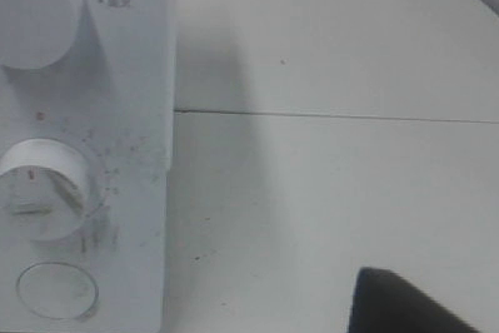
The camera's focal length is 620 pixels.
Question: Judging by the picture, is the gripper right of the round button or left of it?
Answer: right

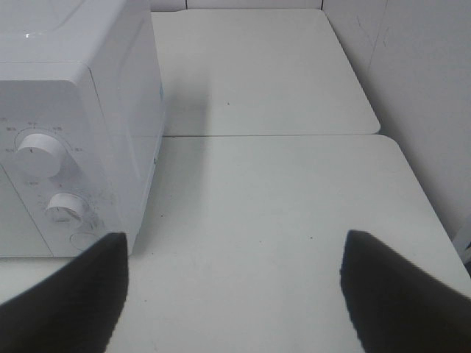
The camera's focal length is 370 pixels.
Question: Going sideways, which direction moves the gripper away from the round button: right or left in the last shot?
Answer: right

